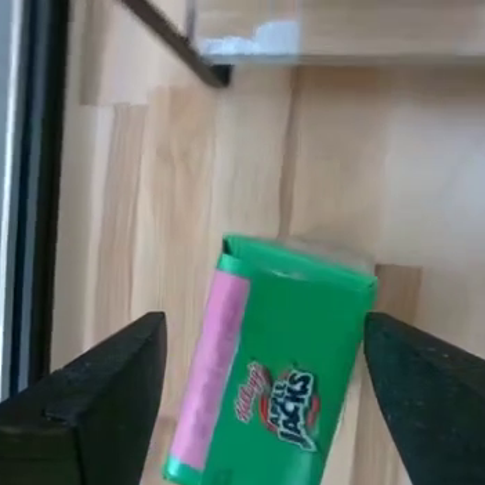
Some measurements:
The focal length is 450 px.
### Gripper-frame vertical error to the printed logo at (288, 408)?
1.9 cm down

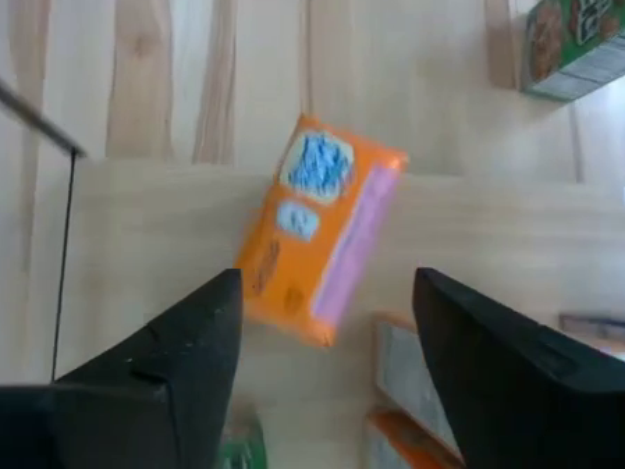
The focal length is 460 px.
### Gripper-frame vertical error to the green cereal box at (620, 14)?
A: 7.4 cm up
B: 7.4 cm down
A: 7.4 cm up

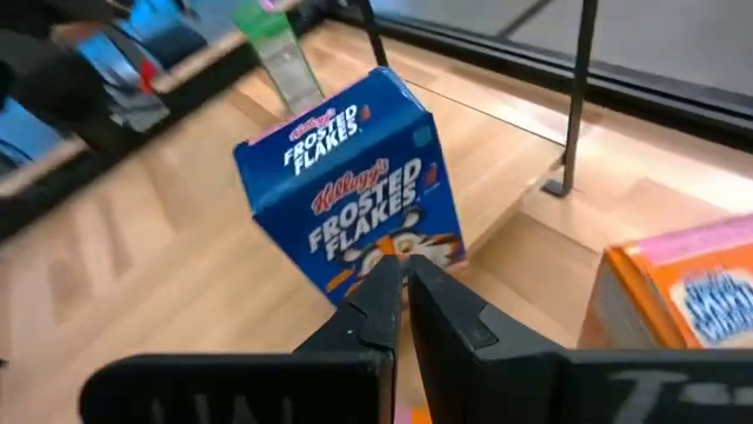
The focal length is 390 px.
### Gripper-frame vertical error to the orange box at (673, 287)?
0.6 cm down

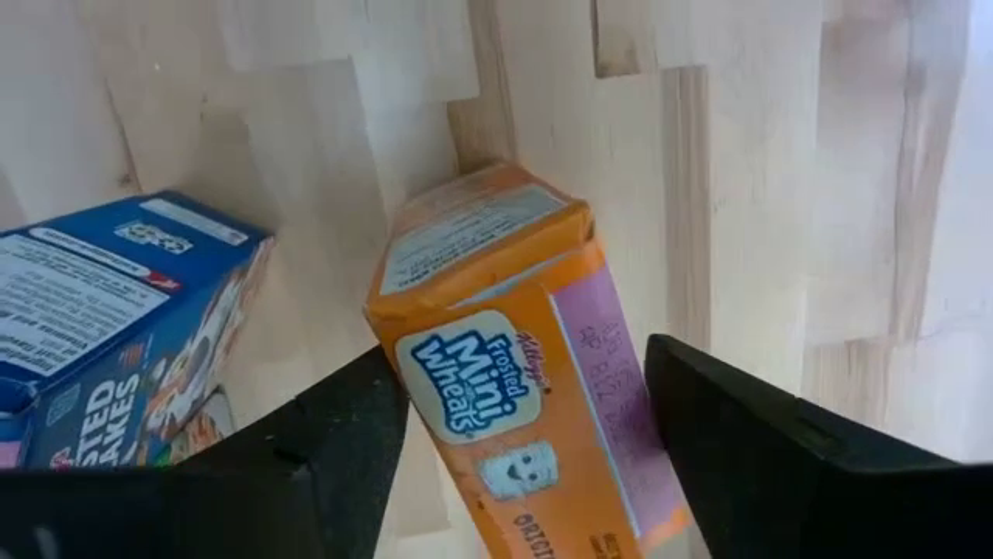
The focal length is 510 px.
### Gripper-frame vertical error to the blue cereal box at (132, 274)?
1.2 cm up

